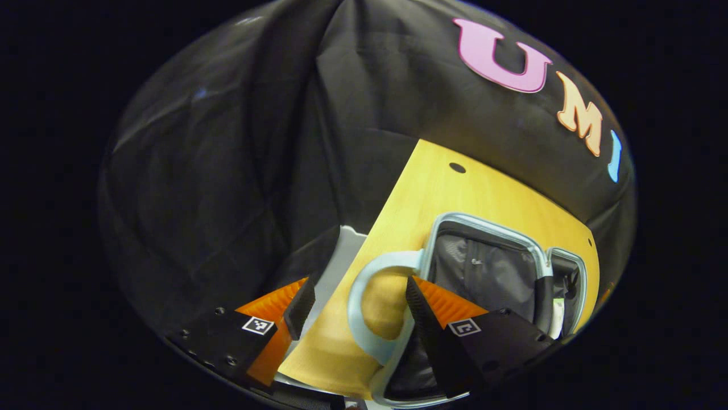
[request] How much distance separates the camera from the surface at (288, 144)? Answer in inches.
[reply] 19.3
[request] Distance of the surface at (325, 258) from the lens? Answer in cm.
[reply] 82.6
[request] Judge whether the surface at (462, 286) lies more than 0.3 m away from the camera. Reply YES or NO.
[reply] NO
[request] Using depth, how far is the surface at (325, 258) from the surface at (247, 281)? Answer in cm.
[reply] 43.9
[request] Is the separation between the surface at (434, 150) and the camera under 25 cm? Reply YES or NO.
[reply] NO
